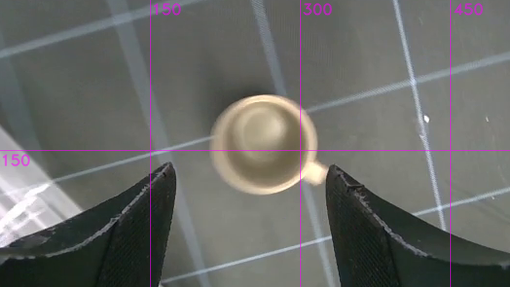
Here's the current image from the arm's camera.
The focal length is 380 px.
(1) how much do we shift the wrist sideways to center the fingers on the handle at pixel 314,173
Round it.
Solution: 4 centimetres to the right
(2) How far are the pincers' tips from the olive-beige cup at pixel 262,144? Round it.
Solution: roughly 16 centimetres
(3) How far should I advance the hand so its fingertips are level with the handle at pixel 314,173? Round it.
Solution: roughly 6 centimetres
